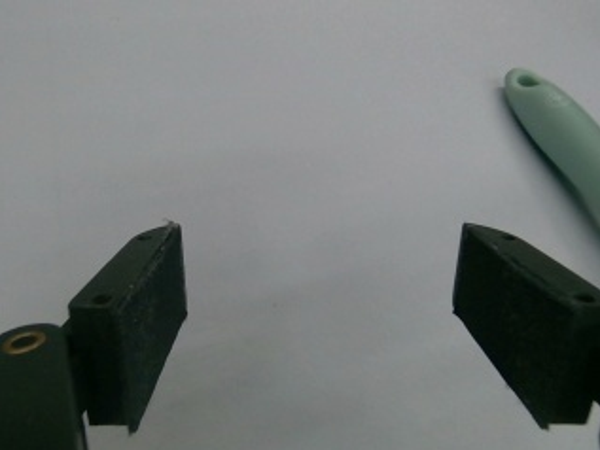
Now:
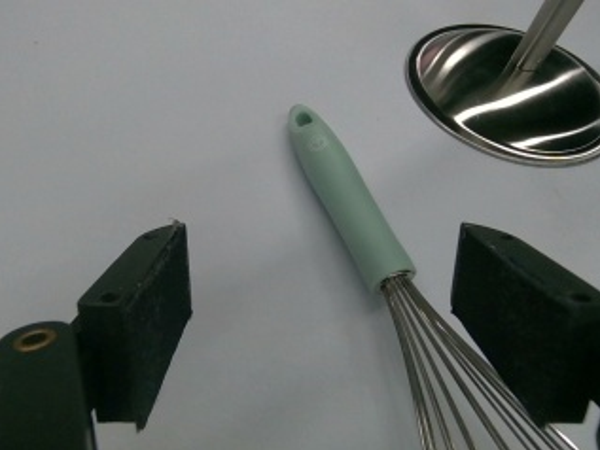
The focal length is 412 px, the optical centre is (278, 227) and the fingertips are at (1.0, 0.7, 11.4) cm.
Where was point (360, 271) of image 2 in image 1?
out of view
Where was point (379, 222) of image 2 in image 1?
out of view
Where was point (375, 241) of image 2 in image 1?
out of view
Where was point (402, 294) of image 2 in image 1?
out of view
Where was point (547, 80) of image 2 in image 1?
out of view
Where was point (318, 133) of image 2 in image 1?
[553, 93]
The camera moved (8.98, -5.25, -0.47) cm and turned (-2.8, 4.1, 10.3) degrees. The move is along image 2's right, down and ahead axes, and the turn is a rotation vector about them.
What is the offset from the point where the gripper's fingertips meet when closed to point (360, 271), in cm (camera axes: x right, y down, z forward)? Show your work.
Same point in image 1: out of view, so can't triangulate
Depth ≈ 18.6 cm
Right of the camera = (x - centre x) × depth / focal length = (360 - 278) × 18.6 / 412 = 3.7 cm
Down from the camera = (y - centre y) × depth / focal length = (271 - 227) × 18.6 / 412 = 2.0 cm
From the fingertips = (right, down, depth) - fingertips = (3.7, 2.0, 18.6) - (1.0, 0.7, 11.4) = (2.7, 1.3, 7.2) cm
Would closing now pinch that exact spot? no
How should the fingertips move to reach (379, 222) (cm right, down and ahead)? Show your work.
Same point in image 1: out of view, so can't triangulate
Depth ≈ 18.8 cm
Right of the camera = (x - centre x) × depth / focal length = (379 - 278) × 18.8 / 412 = 4.6 cm
Down from the camera = (y - centre y) × depth / focal length = (222 - 227) × 18.8 / 412 = -0.2 cm
From the fingertips = (right, down, depth) - fingertips = (4.6, -0.2, 18.8) - (1.0, 0.7, 11.4) = (3.6, -0.9, 7.4) cm
Would closing now pinch that exact spot? no
